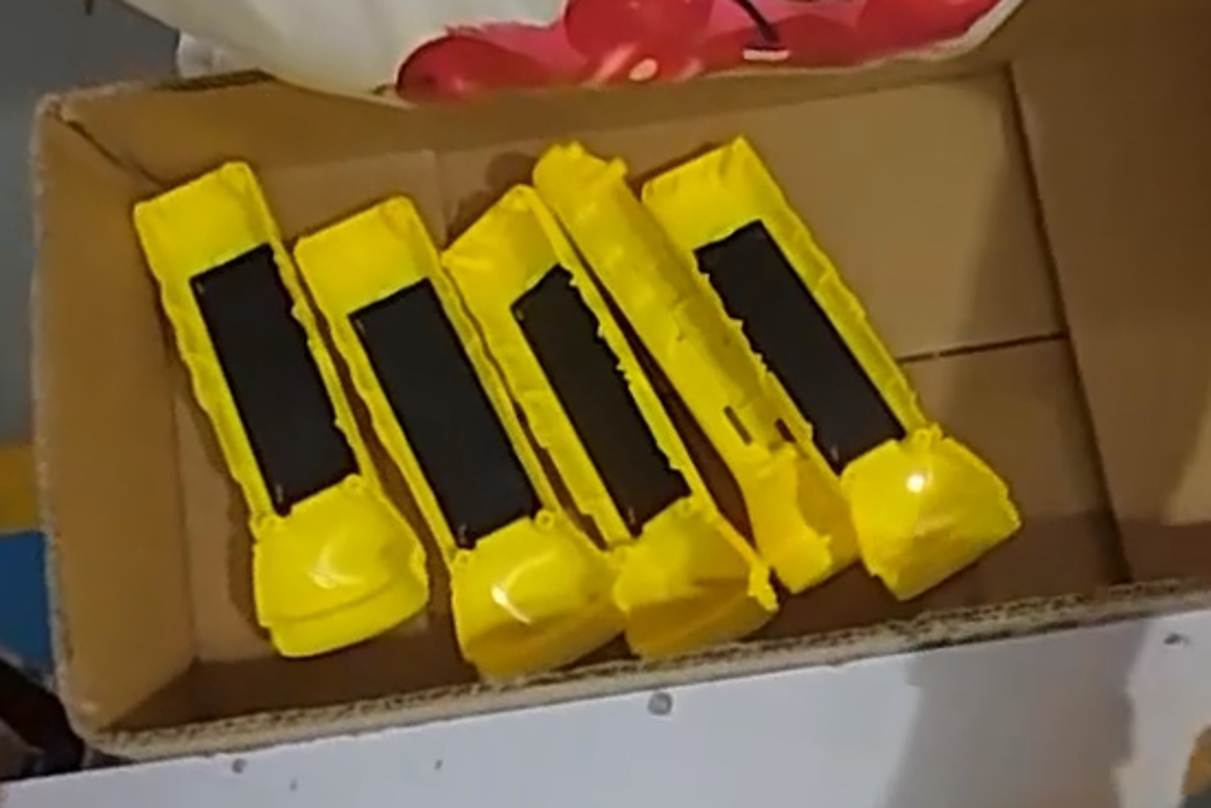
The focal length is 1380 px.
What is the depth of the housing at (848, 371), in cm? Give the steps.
Opposite edges: (711, 149), (965, 570)
True span ≈ 16.3 cm
Span in the image = sqrt((965 - 711)^2 + (570 - 149)^2) = 492 px
Distance from the camera = focal length * true span / span in the image = 1380 * 16.3 / 492 = 45.7 cm
